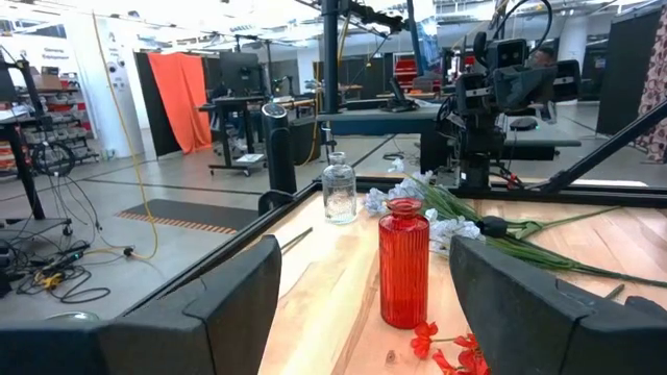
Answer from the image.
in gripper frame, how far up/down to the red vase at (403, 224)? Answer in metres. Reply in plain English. For the arm to point straight at the red vase at (403, 224), its up/down shift in the gripper frame is 0.087m down.
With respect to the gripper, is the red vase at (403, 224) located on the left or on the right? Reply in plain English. To center on the red vase at (403, 224), the arm must translate right.
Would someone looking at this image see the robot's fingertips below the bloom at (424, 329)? No.
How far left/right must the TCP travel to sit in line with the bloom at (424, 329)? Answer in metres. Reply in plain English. I need to move sideways to line up with the bloom at (424, 329), and the move is 0.076m right.
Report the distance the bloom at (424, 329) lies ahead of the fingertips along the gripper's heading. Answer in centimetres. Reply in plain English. Looking down the gripper's axis, the fingertips are behind the bloom at (424, 329) by 16.8cm.
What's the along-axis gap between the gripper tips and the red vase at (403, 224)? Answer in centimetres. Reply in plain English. The red vase at (403, 224) lies ahead of the gripper tips, along the gripper axis, by 20.0cm.
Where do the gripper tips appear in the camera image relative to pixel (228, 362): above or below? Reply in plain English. The gripper tips appear above pixel (228, 362) in the camera image.
